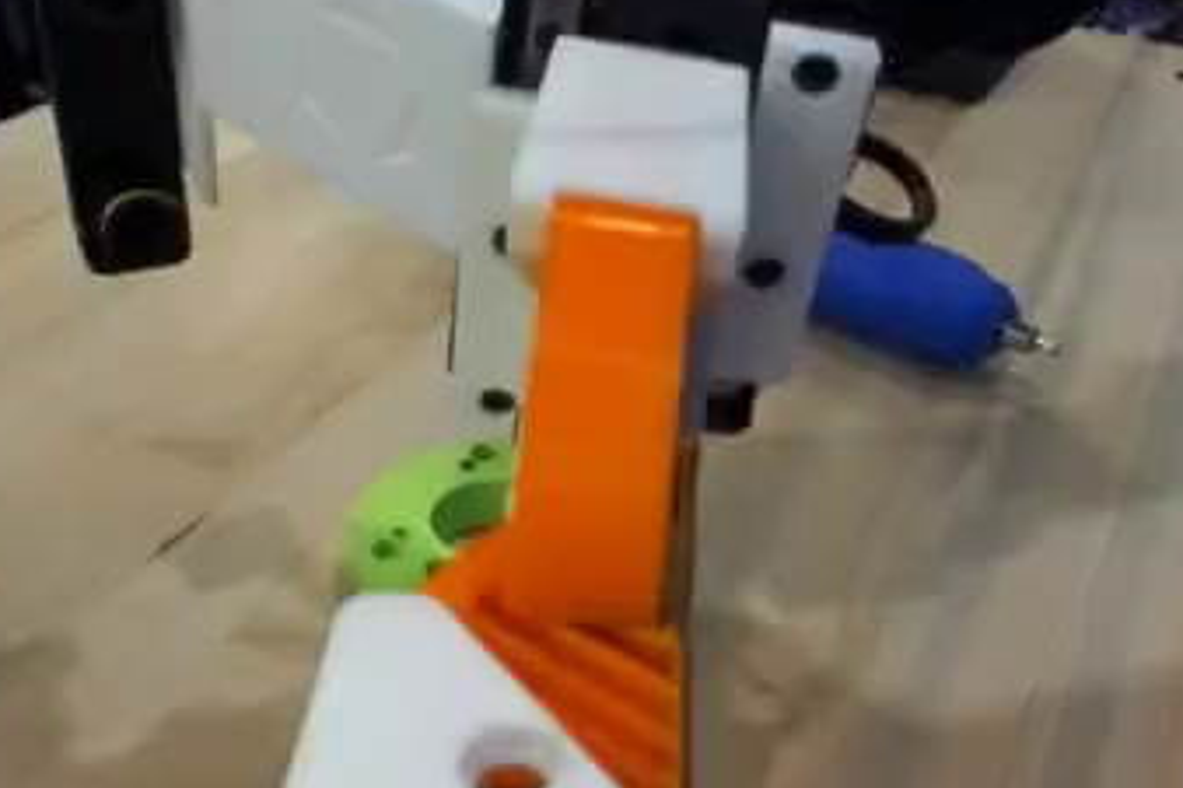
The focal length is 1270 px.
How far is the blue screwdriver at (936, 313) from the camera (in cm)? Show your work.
Physical size ≈ 4.5 cm
Opposite edges: (922, 363), (953, 255)
Size in pixels = √((953 - 922)² + (363 - 255)²) = 112 px
Depth = focal length · physical size / size in pixels = 1270 · 4.5 / 112 = 51.0 cm
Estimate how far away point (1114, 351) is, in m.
0.558
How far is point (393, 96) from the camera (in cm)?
25.7
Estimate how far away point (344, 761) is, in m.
0.152
